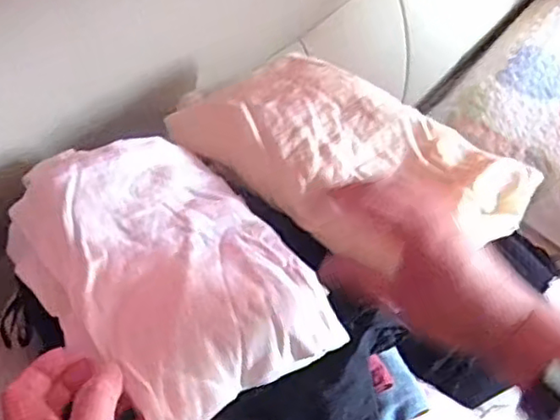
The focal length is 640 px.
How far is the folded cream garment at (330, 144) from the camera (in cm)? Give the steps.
Endpoints: (210, 94), (492, 240)
Actual size ≈ 27.4 cm
Apparent size = √((492 − 210)² + (240 − 94)²) = 318 px
Distance = focal length × actual size / apparent size = 640 × 27.4 / 318 = 55.1 cm
